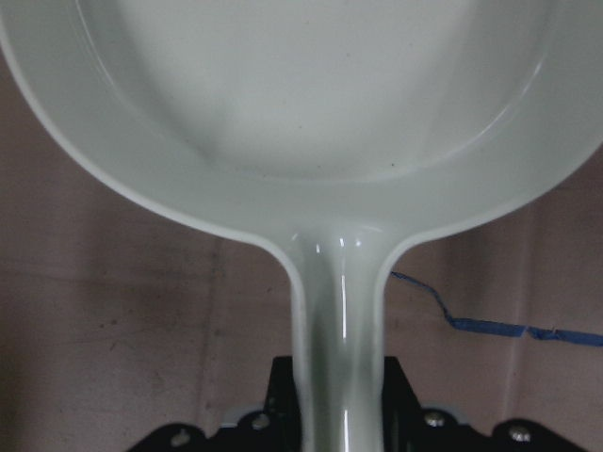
Input: How far back from the lens is pixel (x=574, y=198)? (Unit: centimetres)
Output: Around 35.7 centimetres.
Input: How far back from the lens is pixel (x=35, y=87)? (Unit: centimetres)
Output: Around 13.6 centimetres.
Input: How far back from the lens is pixel (x=401, y=87)? (Unit: centimetres)
Output: Around 19.1 centimetres.
Input: How far back from the lens is pixel (x=507, y=301)? (Unit: centimetres)
Output: Around 35.6 centimetres.
Input: How far back from the lens is pixel (x=170, y=345)? (Unit: centimetres)
Output: Around 35.7 centimetres.
